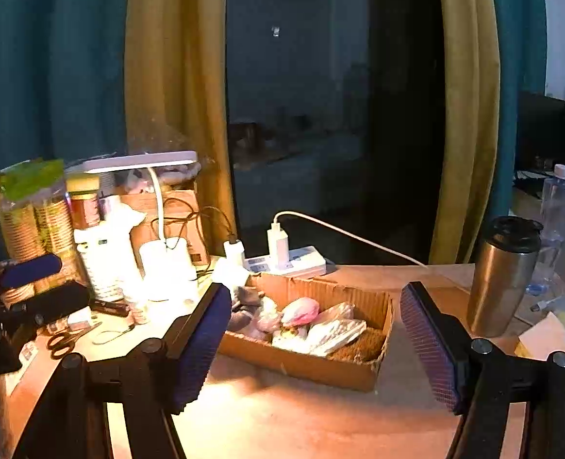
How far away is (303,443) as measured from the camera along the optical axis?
261mm

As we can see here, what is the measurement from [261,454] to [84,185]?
0.461 meters

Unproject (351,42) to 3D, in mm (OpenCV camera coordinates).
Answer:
(216, -615, 830)

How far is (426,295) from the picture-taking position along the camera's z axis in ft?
0.334

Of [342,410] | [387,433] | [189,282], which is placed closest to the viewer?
[387,433]

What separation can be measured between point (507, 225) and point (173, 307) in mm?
530

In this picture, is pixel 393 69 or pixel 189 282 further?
pixel 393 69

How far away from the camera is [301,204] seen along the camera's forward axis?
95.0 cm

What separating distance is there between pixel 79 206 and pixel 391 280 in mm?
563

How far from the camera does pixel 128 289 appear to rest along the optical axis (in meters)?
0.430

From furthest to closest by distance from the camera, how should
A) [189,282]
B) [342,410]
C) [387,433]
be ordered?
1. [189,282]
2. [342,410]
3. [387,433]

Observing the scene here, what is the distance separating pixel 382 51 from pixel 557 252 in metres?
0.833

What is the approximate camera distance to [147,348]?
0.266ft

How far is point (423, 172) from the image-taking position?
937 millimetres

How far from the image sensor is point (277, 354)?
323mm

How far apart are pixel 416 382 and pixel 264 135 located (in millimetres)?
744

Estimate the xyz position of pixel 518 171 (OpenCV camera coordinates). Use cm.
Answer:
(104.8, -24.3, 101.4)

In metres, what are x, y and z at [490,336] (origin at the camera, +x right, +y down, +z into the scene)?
(0.293, 0.164, 0.337)

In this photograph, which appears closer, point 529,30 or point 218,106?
point 218,106

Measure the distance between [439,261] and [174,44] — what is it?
3.365 feet

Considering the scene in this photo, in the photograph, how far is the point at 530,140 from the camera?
0.999 metres

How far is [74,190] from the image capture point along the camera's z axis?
0.408 metres

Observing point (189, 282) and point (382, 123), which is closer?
point (189, 282)
